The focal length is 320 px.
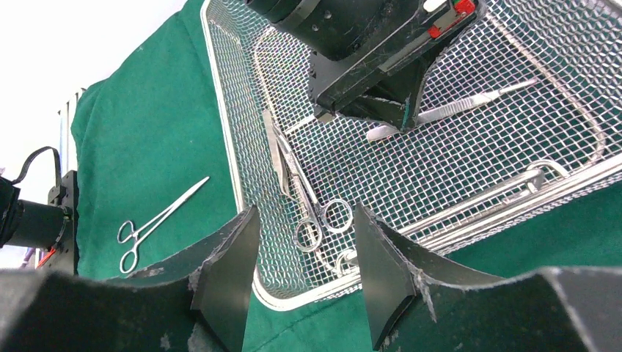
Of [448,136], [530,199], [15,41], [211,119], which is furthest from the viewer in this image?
[15,41]

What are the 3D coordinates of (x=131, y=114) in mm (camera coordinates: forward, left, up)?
(495, 279, 99)

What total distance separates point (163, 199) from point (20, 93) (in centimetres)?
47.3

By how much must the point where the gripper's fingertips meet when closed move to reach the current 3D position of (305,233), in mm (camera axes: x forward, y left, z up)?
(121, 2, -31)

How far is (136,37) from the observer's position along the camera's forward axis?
23.81 inches

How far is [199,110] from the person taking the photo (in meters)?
0.411

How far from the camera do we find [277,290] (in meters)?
0.213

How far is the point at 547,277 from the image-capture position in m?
0.034

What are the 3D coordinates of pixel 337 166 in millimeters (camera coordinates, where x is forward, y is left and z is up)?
(279, -25, 9)

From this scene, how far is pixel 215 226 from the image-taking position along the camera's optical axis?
0.331 metres

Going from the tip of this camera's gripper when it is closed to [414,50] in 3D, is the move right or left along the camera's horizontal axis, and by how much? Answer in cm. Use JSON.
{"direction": "right", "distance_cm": 5.1}

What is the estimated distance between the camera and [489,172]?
0.721 feet

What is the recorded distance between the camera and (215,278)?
0.079 metres

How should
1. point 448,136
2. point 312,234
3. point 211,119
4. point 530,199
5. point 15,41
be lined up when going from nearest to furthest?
point 530,199
point 448,136
point 312,234
point 211,119
point 15,41

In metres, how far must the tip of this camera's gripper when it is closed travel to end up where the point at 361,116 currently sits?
0.097

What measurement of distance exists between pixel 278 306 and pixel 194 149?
25.9 cm

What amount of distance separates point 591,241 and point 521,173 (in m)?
0.053

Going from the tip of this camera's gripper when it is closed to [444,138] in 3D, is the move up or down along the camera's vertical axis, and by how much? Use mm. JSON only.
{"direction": "up", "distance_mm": 46}

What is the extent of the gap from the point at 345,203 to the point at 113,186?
0.365 m

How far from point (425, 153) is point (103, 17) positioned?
0.615 m

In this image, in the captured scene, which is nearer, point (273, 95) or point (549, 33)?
point (549, 33)

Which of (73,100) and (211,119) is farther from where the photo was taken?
(73,100)

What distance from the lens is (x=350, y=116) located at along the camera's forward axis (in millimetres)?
212

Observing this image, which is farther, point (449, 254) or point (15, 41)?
point (15, 41)

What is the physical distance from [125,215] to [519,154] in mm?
439

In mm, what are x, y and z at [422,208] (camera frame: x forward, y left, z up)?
(235, -84, -23)

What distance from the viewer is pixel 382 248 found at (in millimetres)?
93
